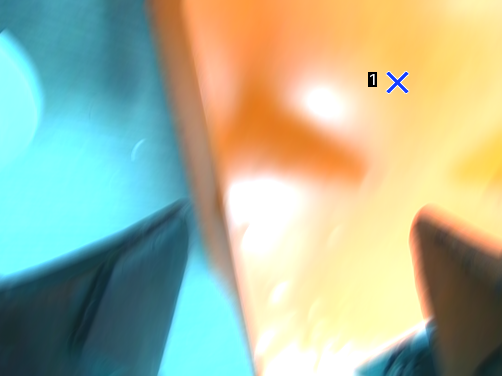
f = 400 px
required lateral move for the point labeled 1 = right
